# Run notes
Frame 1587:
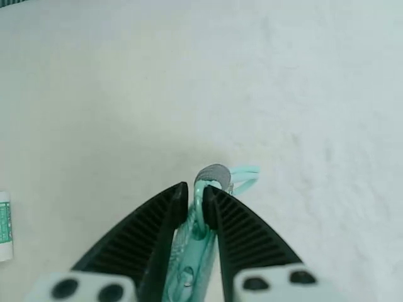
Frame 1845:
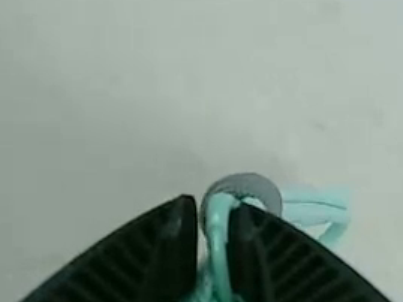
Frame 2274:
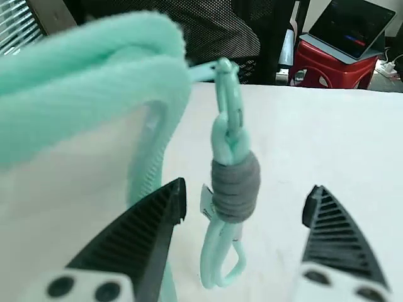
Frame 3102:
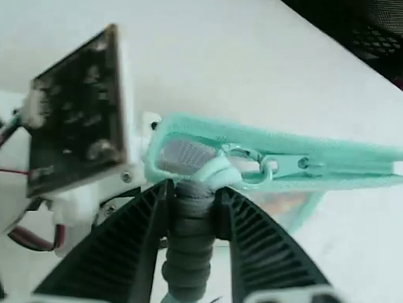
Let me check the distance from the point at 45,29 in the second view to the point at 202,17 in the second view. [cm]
7.5 cm
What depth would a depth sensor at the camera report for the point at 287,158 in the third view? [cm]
30.7 cm
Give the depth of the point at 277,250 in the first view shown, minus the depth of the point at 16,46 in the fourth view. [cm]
-27.0 cm
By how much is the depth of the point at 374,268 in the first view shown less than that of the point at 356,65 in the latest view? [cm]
20.8 cm
